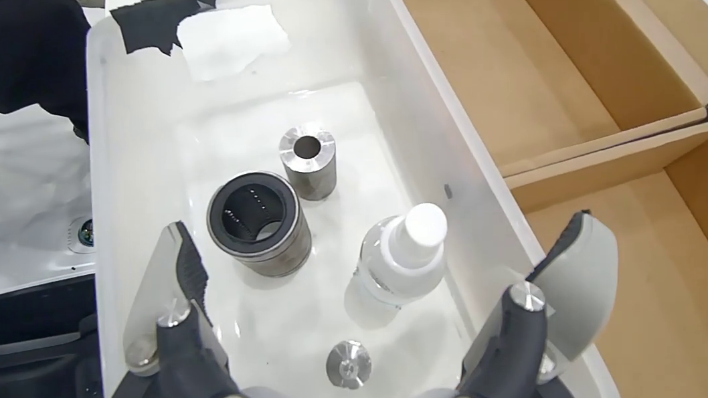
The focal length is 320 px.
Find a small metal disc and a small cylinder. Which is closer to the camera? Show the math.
Small metal disc: pixel (350, 365), depth ~ 17.1 cm
Small cylinder: pixel (308, 149), depth ~ 22.2 cm
Depths: 17.1 < 22.2
Closer to the camera: small metal disc
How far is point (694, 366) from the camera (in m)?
0.214
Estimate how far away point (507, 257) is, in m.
0.163
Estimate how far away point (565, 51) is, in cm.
32.4
